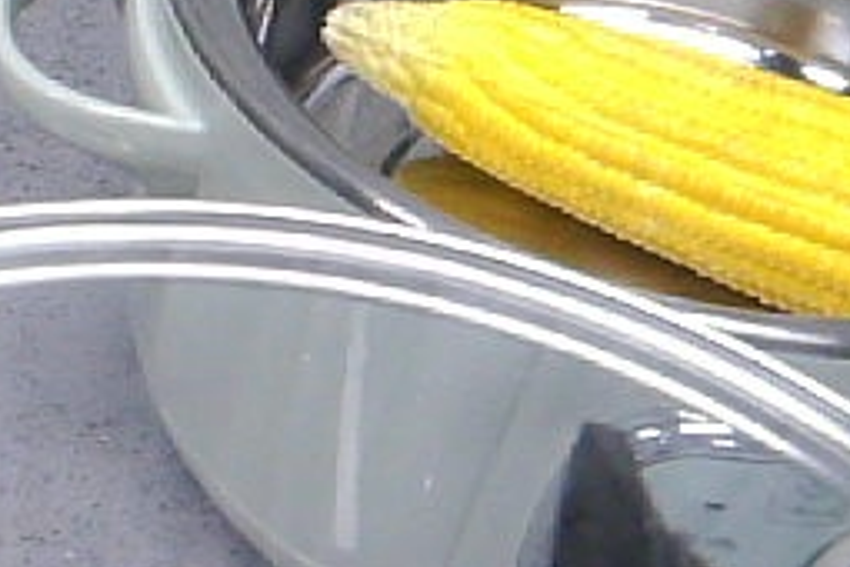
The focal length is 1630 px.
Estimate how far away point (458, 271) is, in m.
0.199
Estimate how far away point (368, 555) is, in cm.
29.9
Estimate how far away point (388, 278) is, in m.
0.201
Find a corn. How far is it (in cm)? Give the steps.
Location: (821, 201)
Edge pixels: (664, 255), (727, 62)
Size in pixels = √((727 − 664)² + (255 − 62)²) = 203 px
Physical size ≈ 4.7 cm
Distance = focal length × physical size ÷ size in pixels = 1630 × 4.7 ÷ 203 = 37.7 cm
